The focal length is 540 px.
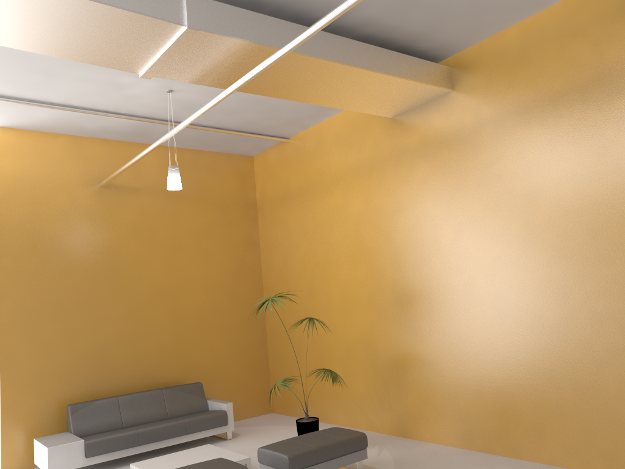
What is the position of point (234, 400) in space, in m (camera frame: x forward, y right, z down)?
(8.81, -1.27, 2.70)

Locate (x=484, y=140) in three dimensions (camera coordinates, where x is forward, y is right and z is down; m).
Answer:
(5.98, 1.90, -1.04)

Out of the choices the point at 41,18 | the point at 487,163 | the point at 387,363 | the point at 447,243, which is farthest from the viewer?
the point at 387,363

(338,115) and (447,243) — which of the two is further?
(338,115)

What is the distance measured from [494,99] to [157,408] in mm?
5929

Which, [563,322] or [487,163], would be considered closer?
[563,322]

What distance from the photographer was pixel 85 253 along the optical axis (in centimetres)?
774

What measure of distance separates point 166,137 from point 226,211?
3238 mm

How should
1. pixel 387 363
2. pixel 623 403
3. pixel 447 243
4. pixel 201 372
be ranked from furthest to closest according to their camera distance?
1. pixel 201 372
2. pixel 387 363
3. pixel 447 243
4. pixel 623 403

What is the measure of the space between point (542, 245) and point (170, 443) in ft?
16.9

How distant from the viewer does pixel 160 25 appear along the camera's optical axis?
4195mm

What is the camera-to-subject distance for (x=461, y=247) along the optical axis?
6197 millimetres

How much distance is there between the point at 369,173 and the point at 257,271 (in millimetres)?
3072

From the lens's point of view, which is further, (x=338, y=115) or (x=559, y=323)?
(x=338, y=115)

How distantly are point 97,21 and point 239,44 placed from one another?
114 centimetres

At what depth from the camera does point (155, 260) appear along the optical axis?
27.4 feet

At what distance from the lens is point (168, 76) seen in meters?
5.10

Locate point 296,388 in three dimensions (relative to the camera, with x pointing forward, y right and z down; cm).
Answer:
(866, -25, 246)

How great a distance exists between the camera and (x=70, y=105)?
6.79 meters

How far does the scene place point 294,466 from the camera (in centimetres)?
502

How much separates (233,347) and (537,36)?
20.7 feet

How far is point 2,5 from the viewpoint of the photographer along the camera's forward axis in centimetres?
378

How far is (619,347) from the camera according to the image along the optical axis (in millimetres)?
4852
